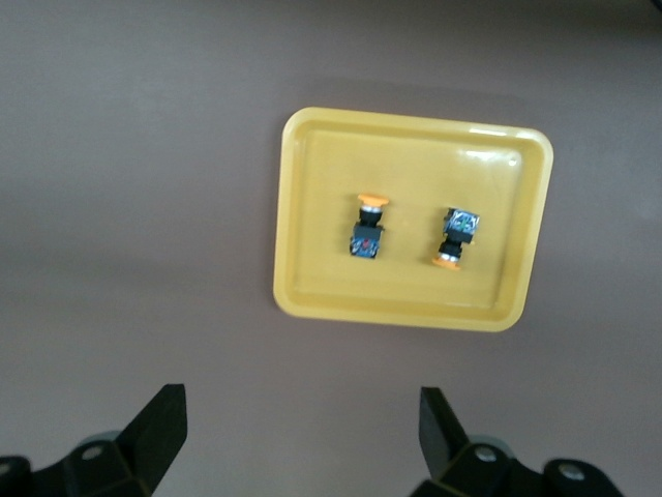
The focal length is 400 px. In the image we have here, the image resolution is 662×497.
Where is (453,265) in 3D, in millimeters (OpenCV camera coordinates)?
(156, 20, 520)

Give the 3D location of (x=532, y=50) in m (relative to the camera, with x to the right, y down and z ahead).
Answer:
(0.243, -0.245, 0.486)

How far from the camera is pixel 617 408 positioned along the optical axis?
0.597 meters

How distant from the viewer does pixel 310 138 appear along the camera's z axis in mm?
508

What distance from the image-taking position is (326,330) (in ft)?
1.854

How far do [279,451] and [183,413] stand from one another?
521mm

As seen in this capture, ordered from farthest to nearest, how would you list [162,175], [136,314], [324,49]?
[136,314], [162,175], [324,49]

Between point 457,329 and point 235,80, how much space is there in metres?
0.444

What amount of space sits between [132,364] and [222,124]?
1.192 ft

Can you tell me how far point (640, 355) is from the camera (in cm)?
57.8

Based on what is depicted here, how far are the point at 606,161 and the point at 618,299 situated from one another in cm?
19.6

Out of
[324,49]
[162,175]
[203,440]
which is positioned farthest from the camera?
[203,440]

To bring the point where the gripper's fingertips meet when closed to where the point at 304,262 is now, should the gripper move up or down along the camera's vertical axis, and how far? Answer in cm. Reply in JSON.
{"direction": "up", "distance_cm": 4.3}

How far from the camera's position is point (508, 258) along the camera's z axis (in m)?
0.543

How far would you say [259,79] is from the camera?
1.608 feet

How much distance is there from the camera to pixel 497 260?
0.547 meters

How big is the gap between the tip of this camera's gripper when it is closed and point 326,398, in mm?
453

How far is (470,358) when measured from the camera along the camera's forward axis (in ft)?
1.891

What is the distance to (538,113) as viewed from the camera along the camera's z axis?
50.2cm

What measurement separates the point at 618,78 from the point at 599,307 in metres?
0.303

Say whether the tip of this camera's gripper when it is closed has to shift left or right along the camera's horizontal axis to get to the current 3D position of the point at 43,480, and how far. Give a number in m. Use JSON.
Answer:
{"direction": "left", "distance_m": 0.063}

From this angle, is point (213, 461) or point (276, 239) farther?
point (213, 461)

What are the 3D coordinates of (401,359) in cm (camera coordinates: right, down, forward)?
(9.8, 15.8, 57.6)

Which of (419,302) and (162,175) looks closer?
(162,175)

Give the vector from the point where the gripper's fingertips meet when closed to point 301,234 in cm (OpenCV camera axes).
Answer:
(-3.2, -8.1, 37.2)

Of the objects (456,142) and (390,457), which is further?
(390,457)

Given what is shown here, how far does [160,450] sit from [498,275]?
0.512 metres
